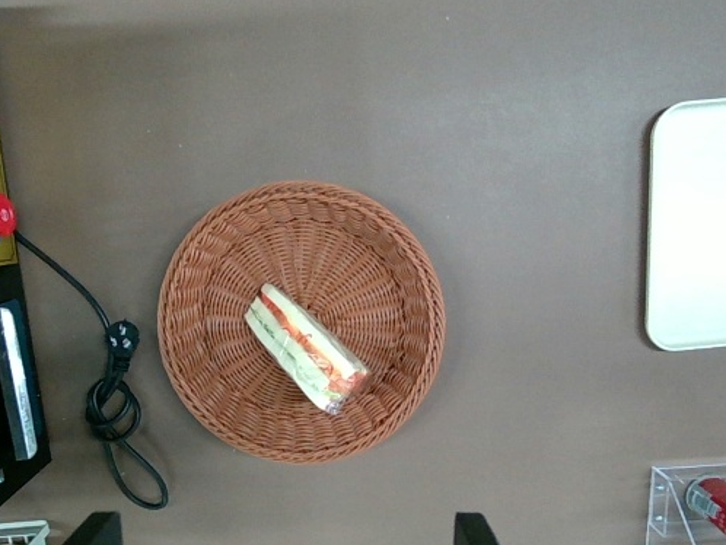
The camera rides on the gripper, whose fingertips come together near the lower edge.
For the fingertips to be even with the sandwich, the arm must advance 0.378m.
